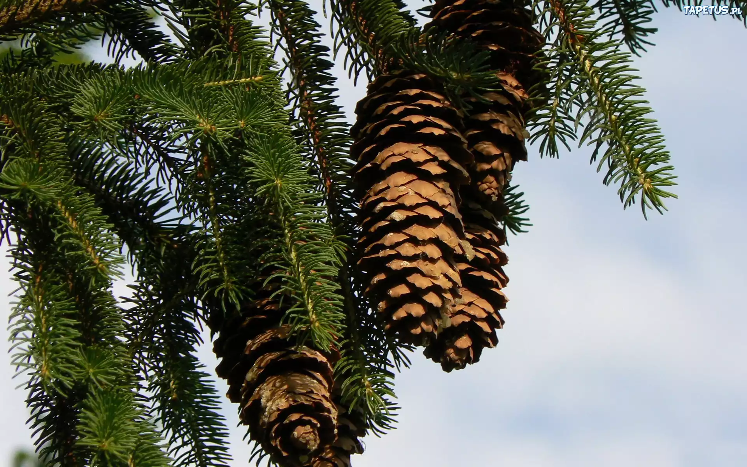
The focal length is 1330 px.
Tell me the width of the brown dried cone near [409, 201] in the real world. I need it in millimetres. The span of the brown dried cone near [409, 201] from edge to edge is 41 millimetres.
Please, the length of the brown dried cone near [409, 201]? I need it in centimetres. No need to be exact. At full length, the brown dried cone near [409, 201] measures close to 12 centimetres.
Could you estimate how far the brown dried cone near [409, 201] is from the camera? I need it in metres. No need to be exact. Along the camera's viewing axis, the brown dried cone near [409, 201] is 0.58 metres out.
